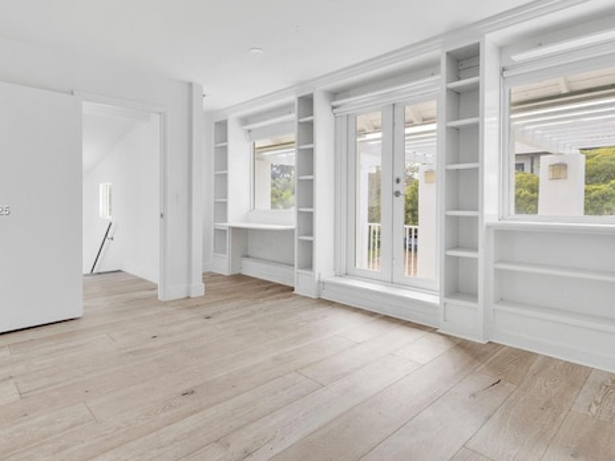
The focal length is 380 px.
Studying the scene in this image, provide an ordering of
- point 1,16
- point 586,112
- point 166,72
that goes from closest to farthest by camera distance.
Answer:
point 1,16 < point 586,112 < point 166,72

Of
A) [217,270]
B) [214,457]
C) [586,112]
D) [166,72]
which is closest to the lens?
[214,457]

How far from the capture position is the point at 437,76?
362 cm

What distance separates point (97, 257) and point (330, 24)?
5.51 metres

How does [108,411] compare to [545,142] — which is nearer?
[108,411]

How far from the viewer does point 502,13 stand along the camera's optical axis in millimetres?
2827

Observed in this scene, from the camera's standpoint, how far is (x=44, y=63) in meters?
3.03

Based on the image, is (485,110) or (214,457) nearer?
(214,457)

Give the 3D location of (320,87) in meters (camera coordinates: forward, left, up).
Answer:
(4.23, -0.13, 1.64)

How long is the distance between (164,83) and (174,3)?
64.5 inches

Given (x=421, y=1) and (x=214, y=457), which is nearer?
(x=214, y=457)

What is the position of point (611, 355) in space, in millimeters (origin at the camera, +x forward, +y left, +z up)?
(2793, -1986, -815)

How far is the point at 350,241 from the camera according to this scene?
4579mm

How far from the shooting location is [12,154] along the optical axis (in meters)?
2.82

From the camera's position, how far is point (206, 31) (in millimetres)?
2860

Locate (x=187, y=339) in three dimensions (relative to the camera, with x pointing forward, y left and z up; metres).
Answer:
(2.96, 0.97, -0.87)

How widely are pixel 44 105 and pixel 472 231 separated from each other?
391cm

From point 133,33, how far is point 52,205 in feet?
5.36

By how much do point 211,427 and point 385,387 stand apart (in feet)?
3.47

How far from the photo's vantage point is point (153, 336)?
2.99 metres

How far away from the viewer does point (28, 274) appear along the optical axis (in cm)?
297

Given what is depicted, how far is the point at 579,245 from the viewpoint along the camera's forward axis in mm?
3040

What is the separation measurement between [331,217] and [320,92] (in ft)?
4.81
